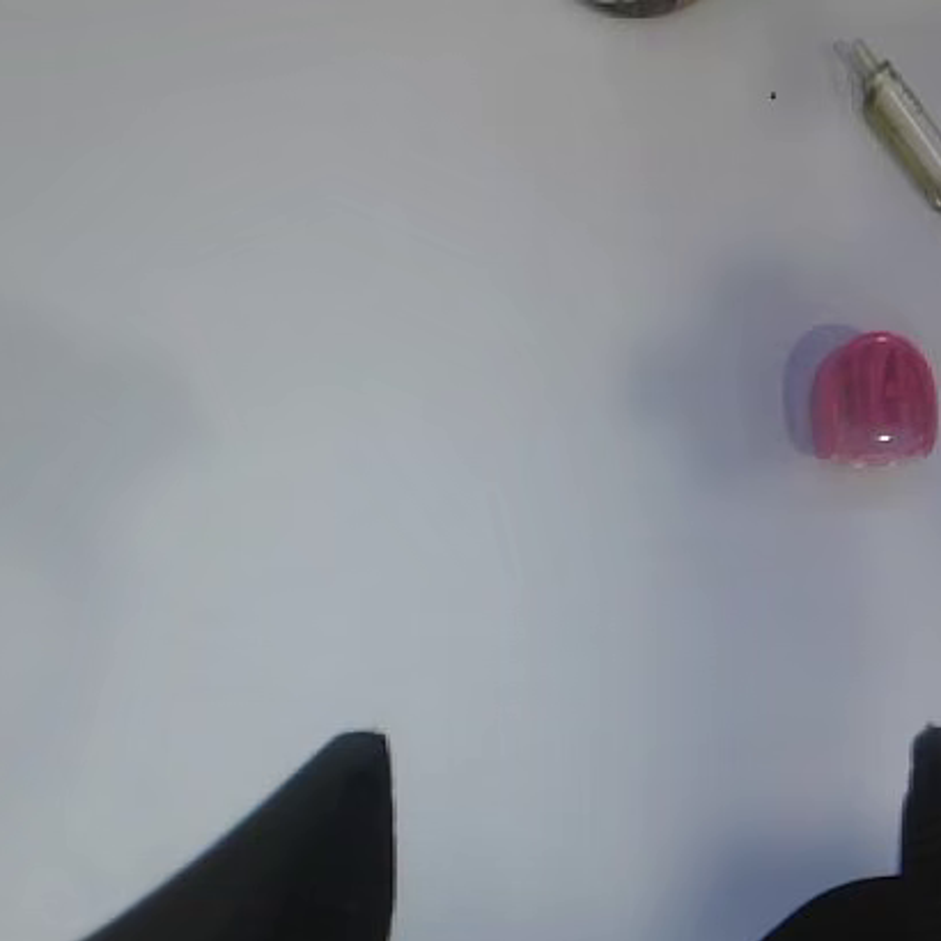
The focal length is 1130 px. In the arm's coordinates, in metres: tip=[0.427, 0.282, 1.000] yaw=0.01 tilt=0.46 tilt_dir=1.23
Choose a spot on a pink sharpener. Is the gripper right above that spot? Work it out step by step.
Pink sharpener: at (875, 411)
Where the gripper would land: (516, 664)
Offset right in the picture ~ 0.109 m
Offset up in the picture ~ 0.078 m
Picture right, in the arm's axes = (cos(yaw), sin(yaw)) = (cos(0.01), sin(0.01)) = (1.000, 0.010)
Picture up, in the arm's axes = (-sin(yaw), cos(yaw)) = (-0.010, 1.000)
Move = offset right * picture right + offset up * picture up = 0.109 * (1.000, 0.010) + 0.078 * (-0.010, 1.000) = (0.108, 0.079) m
New position = tip + move = (0.427, 0.282) + (0.108, 0.079) = (0.535, 0.361) m
Length of the move = sqrt(0.108**2 + 0.079**2) = 0.134 m
Lined up (within 0.02 m)? 0.134 >= 0.02, so no
